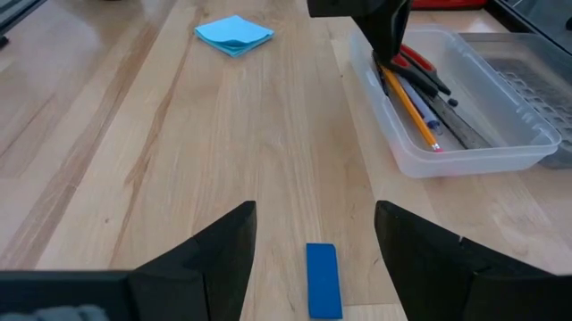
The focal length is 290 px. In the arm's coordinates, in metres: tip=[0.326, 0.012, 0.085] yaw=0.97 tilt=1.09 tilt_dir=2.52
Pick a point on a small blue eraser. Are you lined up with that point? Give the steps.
Small blue eraser: pixel (323, 278)
Spot straight below the gripper: (296, 295)
Offset right in the image ~ 0.017 m
Offset up in the image ~ 0.009 m
Image right, in the arm's axes = (cos(yaw), sin(yaw)) = (cos(0.97), sin(0.97)) = (0.565, 0.825)
Image up, in the arm's axes = (-sin(yaw), cos(yaw)) = (-0.825, 0.565)
Move = offset right * image right + offset up * image up = 0.017 * (0.565, 0.825) + 0.009 * (-0.825, 0.565) = (0.002, 0.019) m
Goal = tip + move = (0.326, 0.012) + (0.002, 0.019) = (0.328, 0.031) m
Length of the move = sqrt(0.002**2 + 0.019**2) = 0.019 m
Lined up (within 0.02 m)? 0.019 < 0.02, so yes
